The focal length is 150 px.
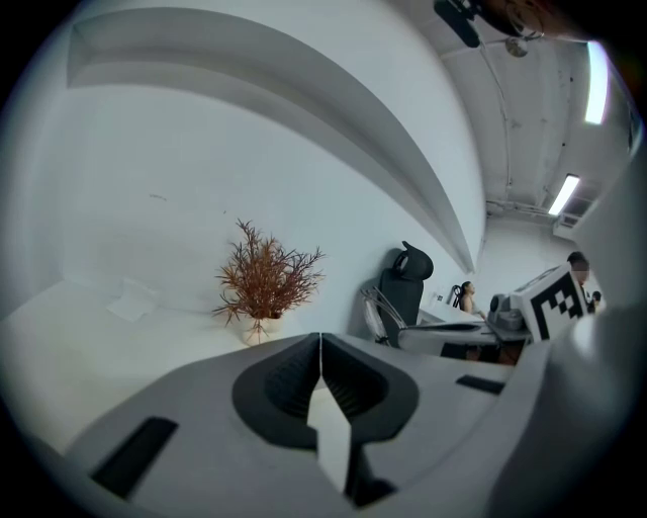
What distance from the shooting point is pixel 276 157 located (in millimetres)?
351

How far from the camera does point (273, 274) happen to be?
1.024 feet

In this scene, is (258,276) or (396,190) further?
(396,190)

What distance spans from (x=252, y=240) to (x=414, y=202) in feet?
2.771

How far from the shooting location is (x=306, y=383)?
0.271ft

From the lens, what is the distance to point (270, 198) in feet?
1.220

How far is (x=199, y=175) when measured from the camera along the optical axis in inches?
10.50

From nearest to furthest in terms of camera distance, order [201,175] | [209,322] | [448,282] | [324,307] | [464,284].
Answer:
1. [201,175]
2. [209,322]
3. [324,307]
4. [448,282]
5. [464,284]

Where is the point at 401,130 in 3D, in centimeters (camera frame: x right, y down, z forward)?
(25.7, -42.4, 38.0)

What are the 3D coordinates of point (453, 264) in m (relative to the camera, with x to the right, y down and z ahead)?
(1.662, 0.076, 1.609)

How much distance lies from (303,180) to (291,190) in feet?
0.161

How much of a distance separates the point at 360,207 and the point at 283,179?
29.8cm

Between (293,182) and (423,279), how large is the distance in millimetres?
821

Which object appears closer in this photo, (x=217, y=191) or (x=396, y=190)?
(x=217, y=191)

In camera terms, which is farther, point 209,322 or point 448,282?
point 448,282

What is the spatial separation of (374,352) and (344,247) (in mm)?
481

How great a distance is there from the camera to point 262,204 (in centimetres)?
36.5

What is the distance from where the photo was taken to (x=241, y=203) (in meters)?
0.336

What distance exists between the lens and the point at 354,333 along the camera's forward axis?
0.712 metres

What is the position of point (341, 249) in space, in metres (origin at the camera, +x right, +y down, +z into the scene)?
(0.063, -0.033, 0.539)

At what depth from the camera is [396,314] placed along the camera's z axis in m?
0.639

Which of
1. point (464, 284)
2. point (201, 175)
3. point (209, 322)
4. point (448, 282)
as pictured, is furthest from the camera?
point (464, 284)

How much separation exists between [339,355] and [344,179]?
0.516 metres
